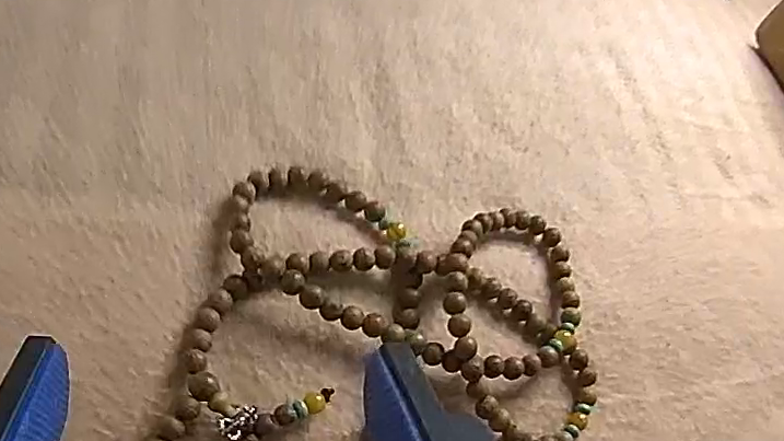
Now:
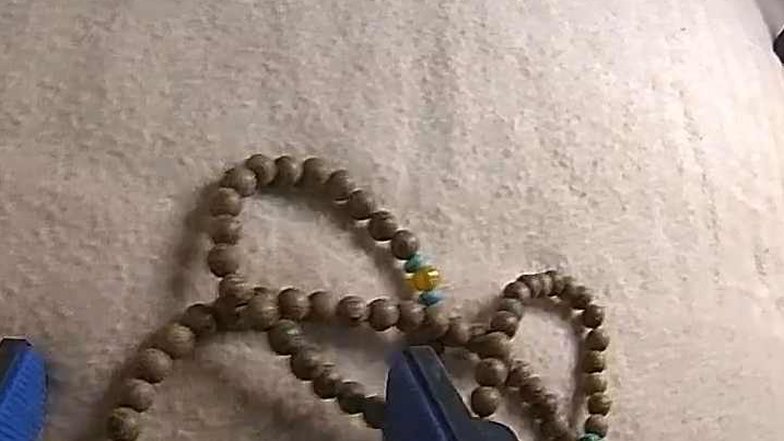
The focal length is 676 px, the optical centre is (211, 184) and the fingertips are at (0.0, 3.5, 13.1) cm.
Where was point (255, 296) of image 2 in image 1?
[269, 262]
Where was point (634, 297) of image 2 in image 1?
[592, 218]
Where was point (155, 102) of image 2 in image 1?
[177, 152]
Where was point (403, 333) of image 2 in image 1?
[383, 270]
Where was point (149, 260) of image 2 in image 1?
[193, 254]
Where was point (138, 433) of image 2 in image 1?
[205, 365]
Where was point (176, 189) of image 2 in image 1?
[203, 206]
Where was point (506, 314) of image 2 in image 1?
[463, 240]
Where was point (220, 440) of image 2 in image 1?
[265, 365]
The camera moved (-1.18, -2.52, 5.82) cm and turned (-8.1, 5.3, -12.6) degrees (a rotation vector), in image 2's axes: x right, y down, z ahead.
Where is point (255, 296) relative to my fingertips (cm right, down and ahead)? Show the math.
Match in image 1: (269, 262)
Lens distortion: small
Without the rotation = (269, 262) rotated by (8.1, -5.3, 12.6) degrees = (199, 171)
Disparity in y = 171 - 296 = -125 px
Pixels from centre = 171 - 184 = -13 px
Depth = (focal length * move down - pixels from centre * move ahead) / disparity = (676 * (-2.52) - (-13) * 5.82) / (-125) = (-1703.52 - (-75.66)) / (-125) = -1627.86 / (-125) = 13.0 cm
Right of the camera = (x - centre x) * depth / focal length = (255 - 211) * 13.0 / 676 = 0.8 cm
Down from the camera = (y - centre y) * depth / focal length = (296 - 184) * 13.0 / 676 = 2.2 cm
From the fingertips = (right, down, depth) - fingertips = (0.8, 2.2, 13.0) - (0.0, 3.5, 13.1) = (0.8, -1.3, -0.1) cm
If I closed now, would that point be between the fingertips? maybe
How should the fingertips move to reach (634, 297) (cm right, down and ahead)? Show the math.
Match in image 1: (592, 218)
Lens distortion: too large to triangulate
Estimated depth ~ 16.7 cm
Right of the camera ~ 12.3 cm
Down from the camera ~ 3.3 cm
From the fingertips = (right, down, depth) - fingertips = (12.3, 3.3, 16.7) - (0.0, 3.5, 13.1) = (12.3, -0.2, 3.6) cm
If I closed now, would that point be between the fingertips? no
